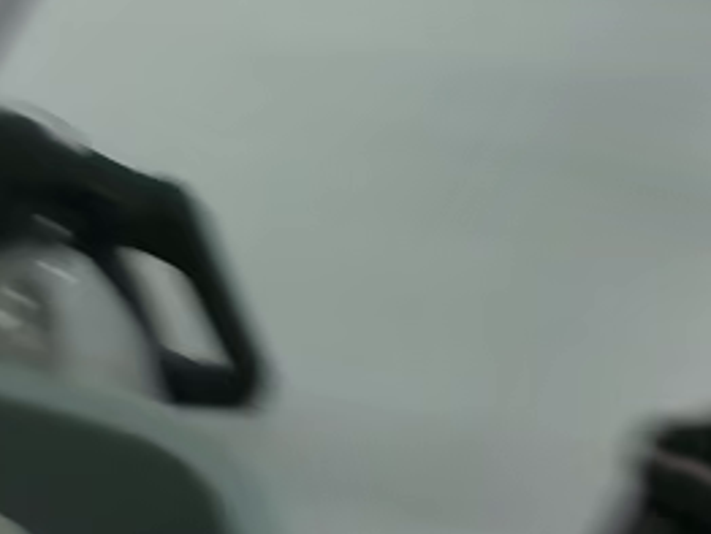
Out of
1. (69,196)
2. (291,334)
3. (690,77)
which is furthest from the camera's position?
(690,77)

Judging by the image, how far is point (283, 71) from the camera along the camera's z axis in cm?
77.5

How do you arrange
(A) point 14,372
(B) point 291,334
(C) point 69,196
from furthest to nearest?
1. (B) point 291,334
2. (C) point 69,196
3. (A) point 14,372

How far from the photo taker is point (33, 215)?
521 millimetres

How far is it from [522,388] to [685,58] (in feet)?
0.758

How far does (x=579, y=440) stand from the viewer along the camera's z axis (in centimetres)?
59.6

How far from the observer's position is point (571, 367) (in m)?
0.623

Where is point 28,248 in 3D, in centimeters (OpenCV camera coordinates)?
(-10.5, -0.6, 52.5)

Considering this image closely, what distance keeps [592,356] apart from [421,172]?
12.9 centimetres

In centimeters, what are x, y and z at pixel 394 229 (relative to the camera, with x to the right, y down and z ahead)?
(1.6, -1.6, 68.5)

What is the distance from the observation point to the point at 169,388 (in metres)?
0.585

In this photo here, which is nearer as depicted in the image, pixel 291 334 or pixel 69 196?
pixel 69 196

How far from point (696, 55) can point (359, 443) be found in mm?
287

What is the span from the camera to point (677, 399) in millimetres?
610

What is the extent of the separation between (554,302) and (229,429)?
0.140 metres

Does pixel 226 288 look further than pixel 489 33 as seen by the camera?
No

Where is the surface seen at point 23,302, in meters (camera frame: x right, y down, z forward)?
(-0.110, 0.012, 0.539)

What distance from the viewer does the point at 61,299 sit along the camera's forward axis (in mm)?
553

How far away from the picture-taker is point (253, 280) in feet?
2.176

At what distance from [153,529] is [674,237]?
0.379m

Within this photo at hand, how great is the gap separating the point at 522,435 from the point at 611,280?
0.093 meters

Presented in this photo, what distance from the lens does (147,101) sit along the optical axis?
0.759 m

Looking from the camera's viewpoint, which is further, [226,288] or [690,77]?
[690,77]
